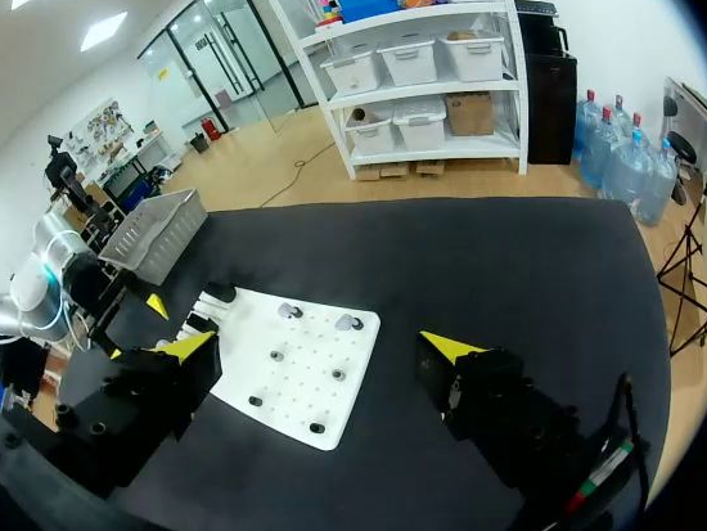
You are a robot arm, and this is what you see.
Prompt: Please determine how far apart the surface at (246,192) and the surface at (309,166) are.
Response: approx. 60.5 cm

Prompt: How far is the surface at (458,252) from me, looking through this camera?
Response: approx. 31.9 cm

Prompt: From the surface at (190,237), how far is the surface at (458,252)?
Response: approx. 54.5 cm

